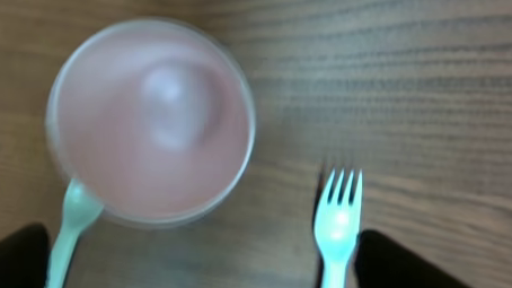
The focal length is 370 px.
What distance separates the fork at <337, 235> from the camera? Reply in plain English. The camera is 21.0cm from the fork at <337, 235>.
How far is the fingertip position from the pink cup at <150, 122>? Reply in plain English. 11.8cm, roughly.
On which side, left or right, of the fingers is the fork at <337, 235>? Reply in plain English. Hmm, right.
